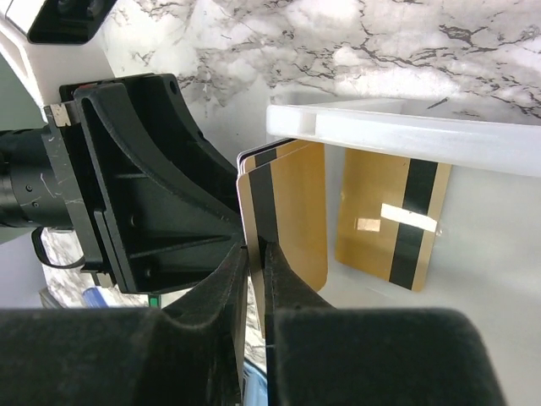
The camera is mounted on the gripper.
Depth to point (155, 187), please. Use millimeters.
About 158 mm
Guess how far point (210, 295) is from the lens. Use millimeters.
About 87 mm
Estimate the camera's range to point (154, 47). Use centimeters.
About 26.6 cm
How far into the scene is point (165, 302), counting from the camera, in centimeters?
About 37.6 cm
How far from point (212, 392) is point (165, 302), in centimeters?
About 33.6 cm
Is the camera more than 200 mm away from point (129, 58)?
Yes
